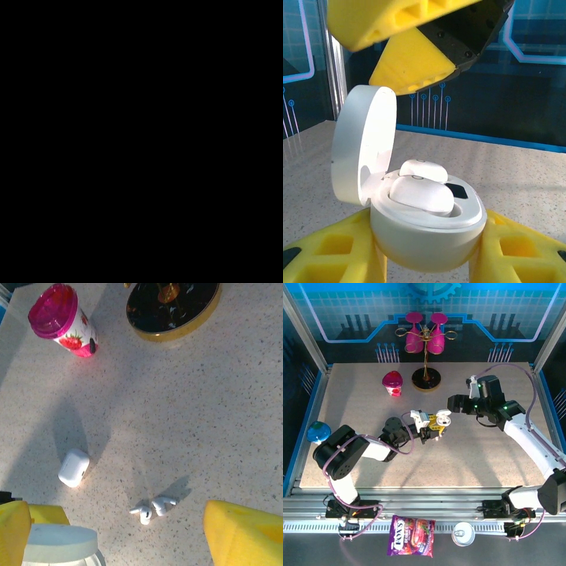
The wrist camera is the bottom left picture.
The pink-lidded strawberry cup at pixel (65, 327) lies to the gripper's left.
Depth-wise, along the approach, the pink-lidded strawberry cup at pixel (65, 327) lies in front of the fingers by 13 in.
